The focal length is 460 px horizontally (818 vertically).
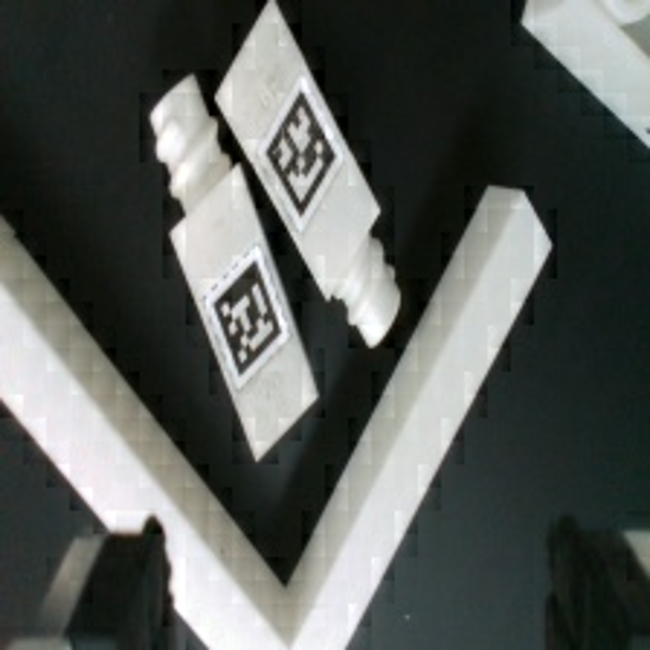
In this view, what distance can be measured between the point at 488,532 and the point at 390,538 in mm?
73

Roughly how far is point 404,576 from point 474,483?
4.6 centimetres

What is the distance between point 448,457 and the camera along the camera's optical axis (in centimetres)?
23.7

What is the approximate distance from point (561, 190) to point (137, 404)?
211 millimetres

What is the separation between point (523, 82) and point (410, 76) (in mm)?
57

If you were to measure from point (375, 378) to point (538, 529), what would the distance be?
0.348 feet

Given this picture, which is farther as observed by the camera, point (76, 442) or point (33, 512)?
point (33, 512)

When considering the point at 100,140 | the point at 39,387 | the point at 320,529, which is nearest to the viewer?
the point at 39,387

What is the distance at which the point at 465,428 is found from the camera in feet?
0.777

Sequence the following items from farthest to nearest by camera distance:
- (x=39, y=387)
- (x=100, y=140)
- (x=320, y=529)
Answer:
1. (x=320, y=529)
2. (x=100, y=140)
3. (x=39, y=387)

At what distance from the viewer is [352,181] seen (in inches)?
7.22

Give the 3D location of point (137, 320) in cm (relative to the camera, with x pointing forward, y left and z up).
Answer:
(20.3, 8.5, 0.0)

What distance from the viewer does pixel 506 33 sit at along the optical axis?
0.217 metres

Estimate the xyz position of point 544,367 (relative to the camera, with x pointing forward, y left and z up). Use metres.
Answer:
(0.240, -0.112, -0.014)

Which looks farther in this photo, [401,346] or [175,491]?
[401,346]

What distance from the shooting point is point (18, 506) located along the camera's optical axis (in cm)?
20.3

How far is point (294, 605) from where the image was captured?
0.214 m

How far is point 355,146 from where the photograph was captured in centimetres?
21.1

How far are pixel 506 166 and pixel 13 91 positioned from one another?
0.218 m

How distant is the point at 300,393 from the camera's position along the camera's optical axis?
0.622 ft

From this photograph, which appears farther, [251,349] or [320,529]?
[320,529]

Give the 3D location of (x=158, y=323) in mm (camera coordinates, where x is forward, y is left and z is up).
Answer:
(205, 77, -1)

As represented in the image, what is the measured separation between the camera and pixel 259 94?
17.3 cm
